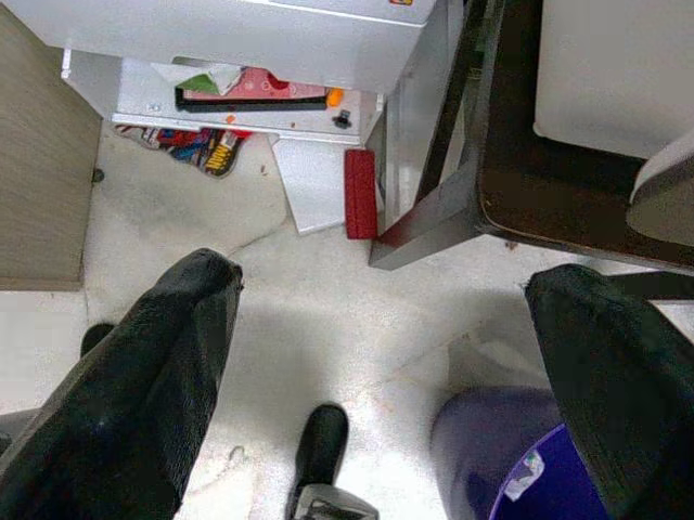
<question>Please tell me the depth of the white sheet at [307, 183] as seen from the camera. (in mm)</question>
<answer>692 mm</answer>
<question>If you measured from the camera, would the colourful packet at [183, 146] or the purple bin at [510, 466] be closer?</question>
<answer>The purple bin</answer>
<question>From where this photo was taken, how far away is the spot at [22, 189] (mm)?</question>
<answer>509 mm</answer>
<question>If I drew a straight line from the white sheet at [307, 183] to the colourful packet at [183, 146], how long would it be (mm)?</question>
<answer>201 mm</answer>
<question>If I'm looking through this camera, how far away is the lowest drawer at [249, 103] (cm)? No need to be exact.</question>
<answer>64 cm</answer>
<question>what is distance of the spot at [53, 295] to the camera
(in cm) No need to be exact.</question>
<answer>65 cm</answer>
